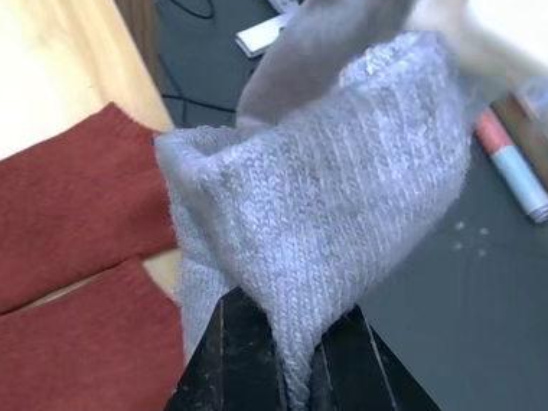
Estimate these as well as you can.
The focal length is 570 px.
**Question:** Guess how far pixel (33, 248) is from the lens. A rough figure will do. Tell me briefly.
**Answer:** The camera is separated from pixel (33, 248) by 0.27 meters.

**Question:** Guess how far pixel (251, 333) is from the lens. A rough figure will do. Tell me briefly.
**Answer:** The camera is separated from pixel (251, 333) by 0.07 meters.

**Question:** Guess how far pixel (332, 129) is from the lens. A rough figure will do. Tell me briefly.
**Answer:** The camera is separated from pixel (332, 129) by 0.07 meters.

**Question:** Guess how far pixel (29, 104) is from the lens. A rough figure will do. Tell me briefly.
**Answer:** The camera is separated from pixel (29, 104) by 0.32 meters.

**Question:** Guess how far pixel (114, 140) is from the lens. A rough figure will do. Tell me briefly.
**Answer:** The camera is separated from pixel (114, 140) by 0.30 meters.

**Question:** Guess how far pixel (234, 192) is from the lens. A rough figure will do. Tell me briefly.
**Answer:** The camera is separated from pixel (234, 192) by 0.07 meters.

